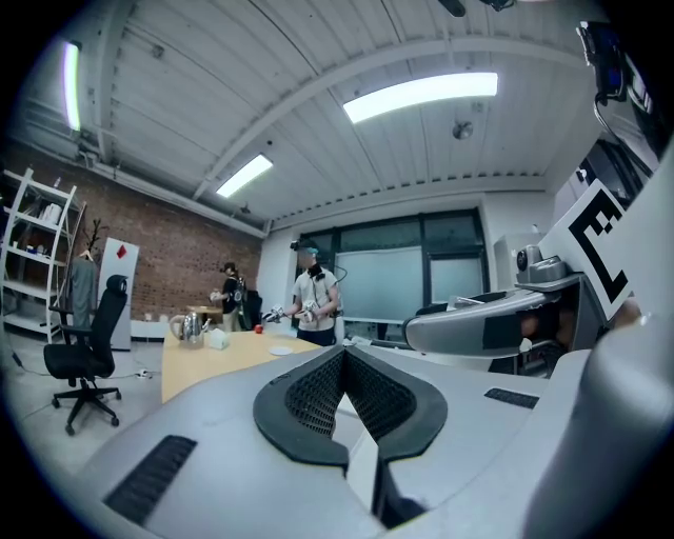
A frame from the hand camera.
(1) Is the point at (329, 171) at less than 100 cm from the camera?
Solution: no
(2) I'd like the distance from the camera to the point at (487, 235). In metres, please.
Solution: 1.73 m.
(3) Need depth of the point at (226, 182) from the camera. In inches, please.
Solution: About 67 in.
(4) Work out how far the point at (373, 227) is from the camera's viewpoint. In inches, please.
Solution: It's about 113 in away.
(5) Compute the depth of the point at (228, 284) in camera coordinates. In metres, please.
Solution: It's about 2.27 m away.
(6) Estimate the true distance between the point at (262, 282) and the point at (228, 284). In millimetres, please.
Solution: It's about 1227 mm.
